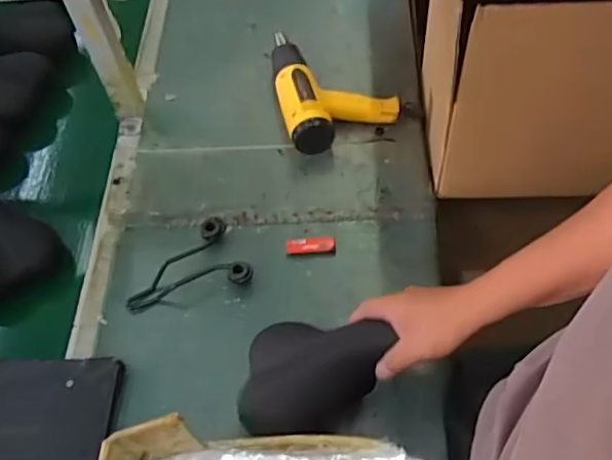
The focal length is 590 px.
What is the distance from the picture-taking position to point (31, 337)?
0.946 meters

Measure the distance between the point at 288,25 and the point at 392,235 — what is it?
523 mm

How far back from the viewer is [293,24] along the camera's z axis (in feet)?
3.819

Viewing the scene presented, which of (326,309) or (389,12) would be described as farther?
(389,12)

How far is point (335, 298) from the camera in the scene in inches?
34.71

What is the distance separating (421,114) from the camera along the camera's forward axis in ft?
3.376

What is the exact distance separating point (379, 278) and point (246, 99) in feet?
1.454

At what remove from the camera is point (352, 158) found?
3.248ft

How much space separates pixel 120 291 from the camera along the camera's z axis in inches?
34.17

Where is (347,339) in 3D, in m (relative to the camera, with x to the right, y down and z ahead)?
(0.049, 0.128, 0.692)

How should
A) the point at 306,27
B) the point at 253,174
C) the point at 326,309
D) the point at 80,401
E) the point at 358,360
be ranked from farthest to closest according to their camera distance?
the point at 306,27 → the point at 253,174 → the point at 326,309 → the point at 80,401 → the point at 358,360

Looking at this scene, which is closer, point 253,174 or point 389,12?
point 253,174

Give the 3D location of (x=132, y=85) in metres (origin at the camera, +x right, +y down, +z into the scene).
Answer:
(-0.309, -0.257, 1.053)

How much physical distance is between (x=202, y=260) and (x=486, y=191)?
446 millimetres

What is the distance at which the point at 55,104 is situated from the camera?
1144mm

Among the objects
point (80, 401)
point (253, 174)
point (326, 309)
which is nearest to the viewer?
point (80, 401)

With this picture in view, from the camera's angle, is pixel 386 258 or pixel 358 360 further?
pixel 386 258

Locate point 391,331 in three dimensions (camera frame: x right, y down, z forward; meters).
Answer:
(0.095, 0.112, 0.655)

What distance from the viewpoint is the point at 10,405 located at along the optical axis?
777mm

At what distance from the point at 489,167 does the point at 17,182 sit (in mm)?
791

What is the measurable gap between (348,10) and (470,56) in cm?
54.8

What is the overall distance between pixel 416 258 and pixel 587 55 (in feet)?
1.162

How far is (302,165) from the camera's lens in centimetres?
99.7
